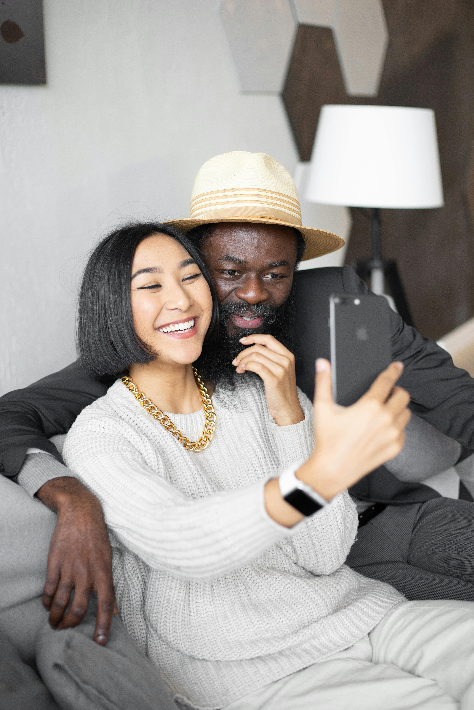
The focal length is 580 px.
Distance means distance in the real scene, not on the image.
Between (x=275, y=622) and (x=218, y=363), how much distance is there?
0.62m

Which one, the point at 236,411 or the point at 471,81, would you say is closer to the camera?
the point at 236,411

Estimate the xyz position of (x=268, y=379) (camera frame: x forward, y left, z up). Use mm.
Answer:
(1299, -71, -54)

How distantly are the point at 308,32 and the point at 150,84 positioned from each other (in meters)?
1.08

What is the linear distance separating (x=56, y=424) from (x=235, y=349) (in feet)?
1.60

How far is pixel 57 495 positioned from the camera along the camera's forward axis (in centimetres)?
104

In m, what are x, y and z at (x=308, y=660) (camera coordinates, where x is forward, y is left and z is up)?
(1.10, -0.13, -0.58)

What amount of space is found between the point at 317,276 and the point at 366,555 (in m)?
0.84

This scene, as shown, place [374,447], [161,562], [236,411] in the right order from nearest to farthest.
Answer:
[374,447] < [161,562] < [236,411]

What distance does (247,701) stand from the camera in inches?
41.3

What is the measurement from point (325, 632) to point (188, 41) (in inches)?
78.3

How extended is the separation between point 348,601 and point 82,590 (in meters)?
0.57

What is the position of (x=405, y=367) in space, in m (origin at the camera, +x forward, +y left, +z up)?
(1.72, -0.50, -0.04)

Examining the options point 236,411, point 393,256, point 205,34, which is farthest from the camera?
point 393,256

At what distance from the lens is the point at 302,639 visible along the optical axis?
3.66 feet

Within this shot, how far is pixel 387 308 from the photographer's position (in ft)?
2.93

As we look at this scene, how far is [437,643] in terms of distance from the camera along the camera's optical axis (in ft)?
3.48

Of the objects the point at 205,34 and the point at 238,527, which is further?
the point at 205,34

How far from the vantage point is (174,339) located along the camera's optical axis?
48.3 inches

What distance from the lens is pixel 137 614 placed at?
3.67 feet

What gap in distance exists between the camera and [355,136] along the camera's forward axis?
237cm

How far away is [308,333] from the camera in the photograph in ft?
5.86

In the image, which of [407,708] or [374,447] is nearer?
[374,447]
